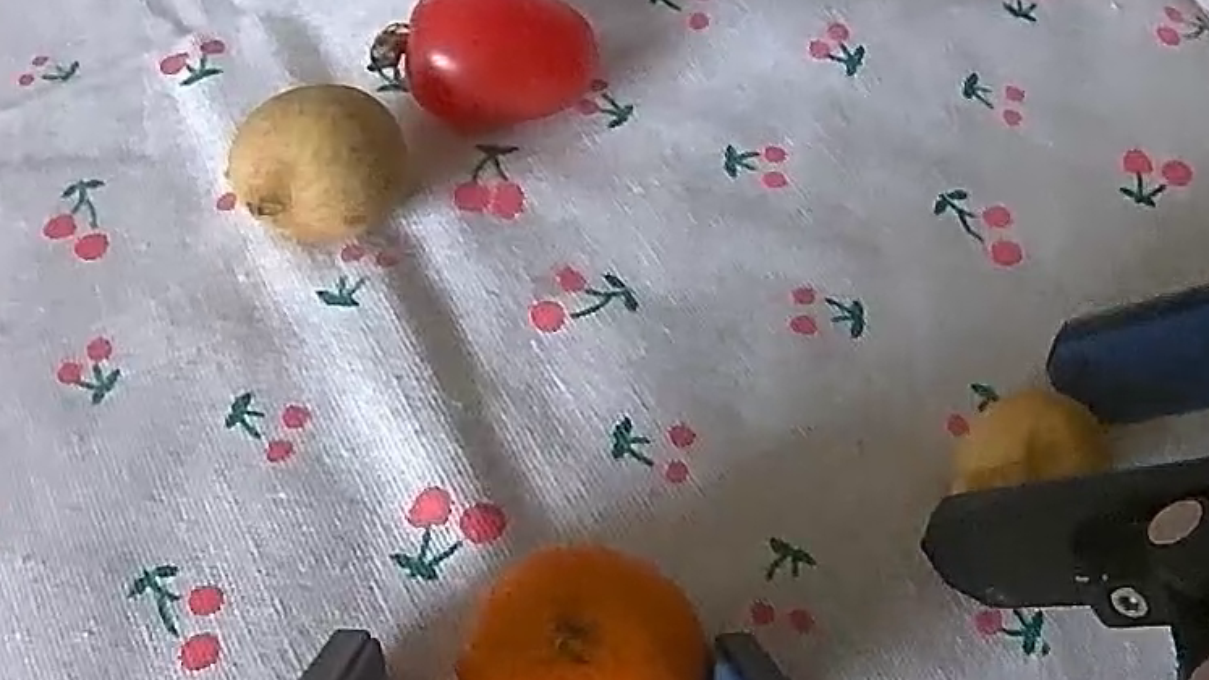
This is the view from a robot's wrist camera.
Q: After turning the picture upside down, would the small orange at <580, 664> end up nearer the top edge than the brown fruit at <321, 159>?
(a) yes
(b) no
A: (a)
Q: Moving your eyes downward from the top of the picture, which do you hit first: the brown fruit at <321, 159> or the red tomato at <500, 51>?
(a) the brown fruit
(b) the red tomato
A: (b)
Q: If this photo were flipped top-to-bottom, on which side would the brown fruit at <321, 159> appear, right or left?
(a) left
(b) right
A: (a)
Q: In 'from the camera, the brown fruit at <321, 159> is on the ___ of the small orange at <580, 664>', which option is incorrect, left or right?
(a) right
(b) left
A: (a)
